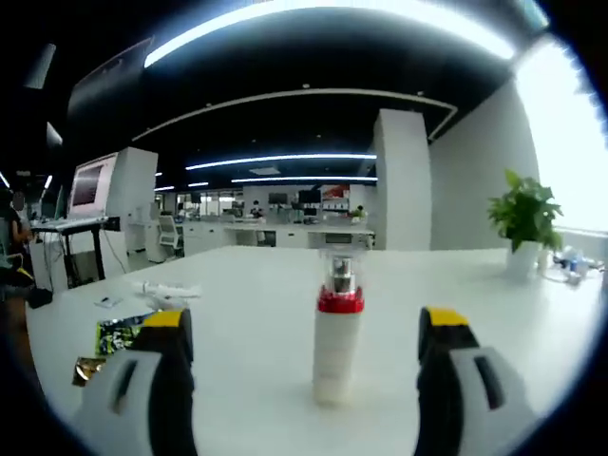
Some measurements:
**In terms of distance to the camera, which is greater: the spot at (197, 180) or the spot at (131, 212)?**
The spot at (197, 180).

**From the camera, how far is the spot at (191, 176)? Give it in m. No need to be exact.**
4.6 metres.

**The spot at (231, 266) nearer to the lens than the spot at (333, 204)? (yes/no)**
Yes.

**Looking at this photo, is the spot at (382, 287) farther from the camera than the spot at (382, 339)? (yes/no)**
Yes.

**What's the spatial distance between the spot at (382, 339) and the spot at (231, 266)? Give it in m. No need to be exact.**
0.6 metres.

